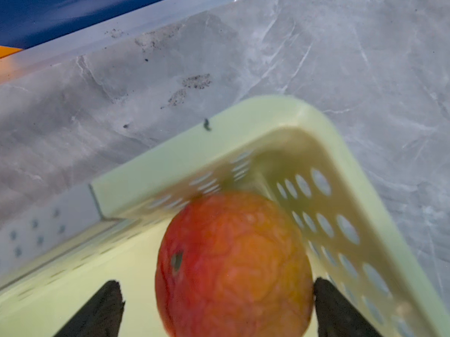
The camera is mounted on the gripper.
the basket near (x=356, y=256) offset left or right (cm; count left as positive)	-4.3
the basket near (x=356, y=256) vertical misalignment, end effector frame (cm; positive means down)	-2.5
